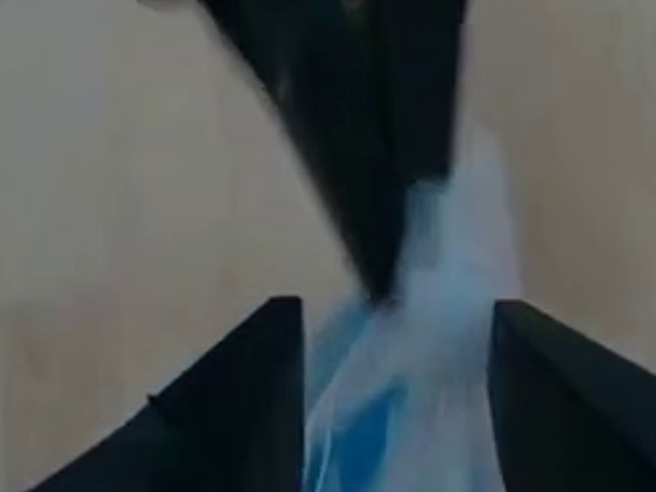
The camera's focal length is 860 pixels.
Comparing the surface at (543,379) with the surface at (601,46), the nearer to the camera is the surface at (543,379).
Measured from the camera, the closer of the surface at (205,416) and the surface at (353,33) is the surface at (205,416).
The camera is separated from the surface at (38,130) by 32.9 cm.
